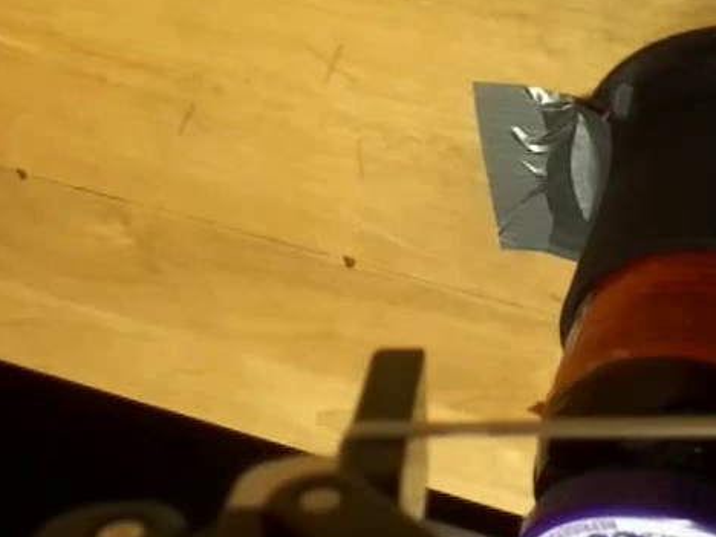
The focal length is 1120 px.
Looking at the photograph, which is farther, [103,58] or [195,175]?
[195,175]

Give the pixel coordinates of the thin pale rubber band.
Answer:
(482, 427)

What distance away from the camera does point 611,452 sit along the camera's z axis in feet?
0.746

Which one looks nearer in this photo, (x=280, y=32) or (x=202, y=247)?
(x=280, y=32)

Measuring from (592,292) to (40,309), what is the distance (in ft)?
1.080

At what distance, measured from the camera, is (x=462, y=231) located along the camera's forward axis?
37.4 centimetres

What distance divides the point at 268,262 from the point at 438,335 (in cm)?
6.9

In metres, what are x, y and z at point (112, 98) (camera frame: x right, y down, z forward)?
(-0.082, -0.058, 0.394)

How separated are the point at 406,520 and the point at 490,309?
0.292 meters

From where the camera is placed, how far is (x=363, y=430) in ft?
0.430

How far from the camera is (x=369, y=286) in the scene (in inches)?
16.46

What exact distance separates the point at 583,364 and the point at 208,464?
1.809 ft

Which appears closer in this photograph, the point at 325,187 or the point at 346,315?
the point at 325,187

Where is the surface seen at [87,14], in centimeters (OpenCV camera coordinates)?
(-8.4, -8.0, 36.7)

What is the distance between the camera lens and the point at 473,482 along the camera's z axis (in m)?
0.497

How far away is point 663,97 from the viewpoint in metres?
0.284

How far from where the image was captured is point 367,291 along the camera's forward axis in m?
0.420

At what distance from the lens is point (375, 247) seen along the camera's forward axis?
1.310ft
